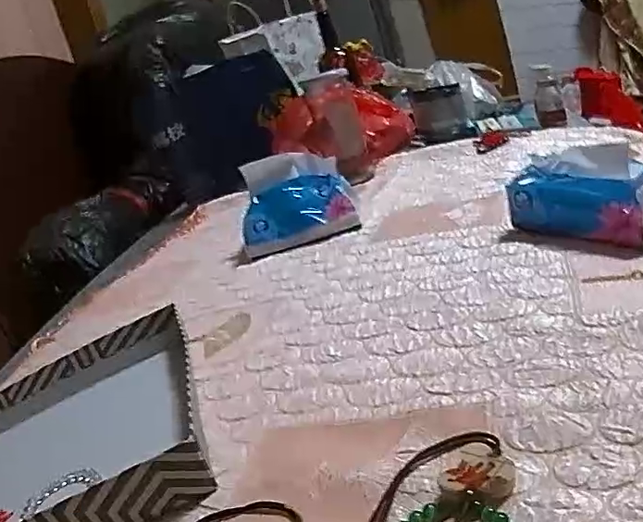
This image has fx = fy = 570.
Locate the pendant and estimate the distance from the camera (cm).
475,475, 23 centimetres
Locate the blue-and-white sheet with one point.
The camera can't see the blue-and-white sheet from here.
